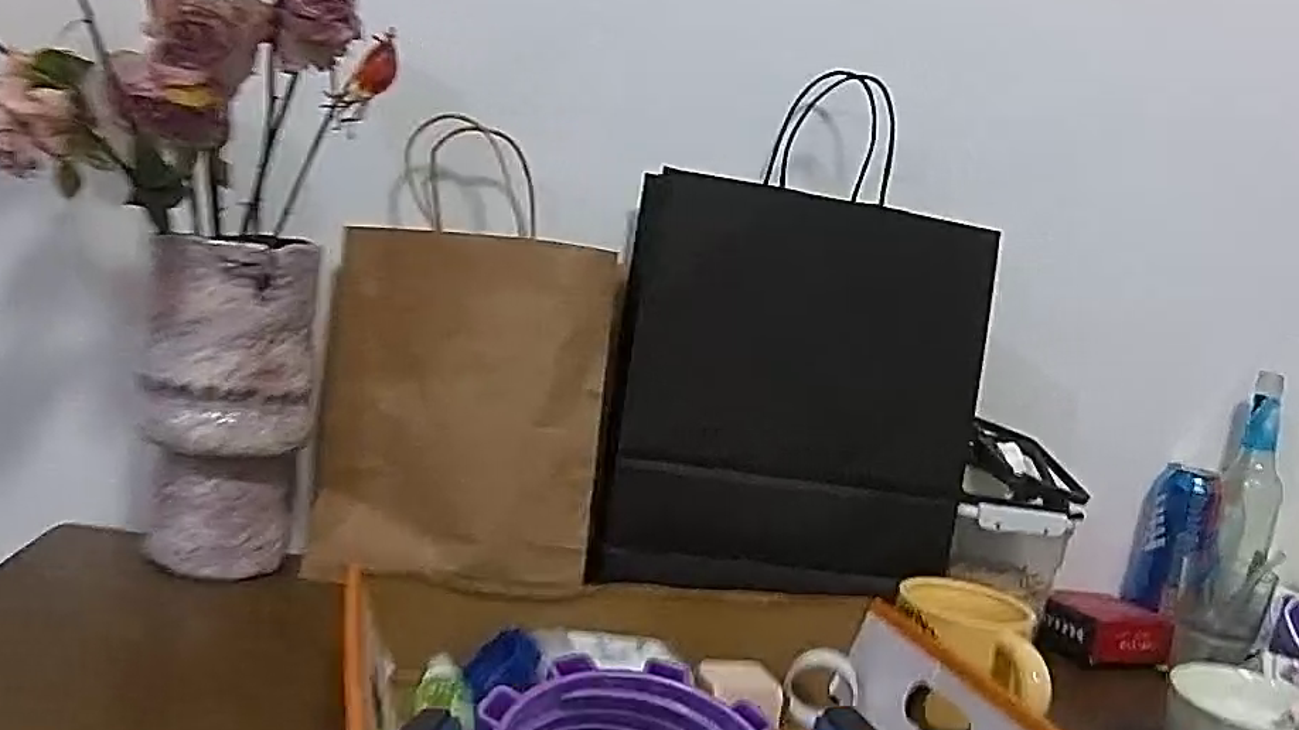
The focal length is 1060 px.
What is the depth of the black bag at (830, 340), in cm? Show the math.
Physical size ≈ 26.0 cm
Endpoints: (622, 312), (981, 361)
Size in pixels = √((981 - 622)² + (361 - 312)²) = 362 px
Distance from the camera = focal length × physical size / size in pixels = 1060 × 26.0 / 362 = 76.1 cm
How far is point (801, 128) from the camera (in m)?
0.798
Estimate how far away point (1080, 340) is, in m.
0.859
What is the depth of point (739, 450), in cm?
73.1
